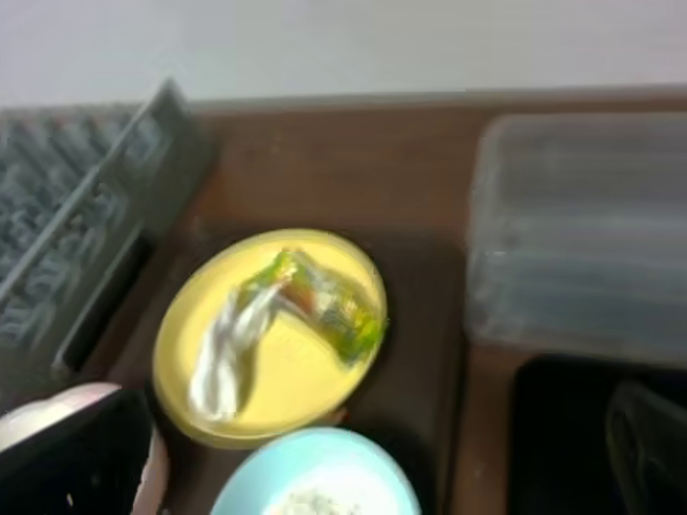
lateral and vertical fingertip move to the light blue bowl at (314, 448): left: 35 mm, down: 154 mm
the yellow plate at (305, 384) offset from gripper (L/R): left: 49 mm
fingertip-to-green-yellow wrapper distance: 280 mm
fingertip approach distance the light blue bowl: 136 mm
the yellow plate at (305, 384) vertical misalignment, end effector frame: down: 159 mm
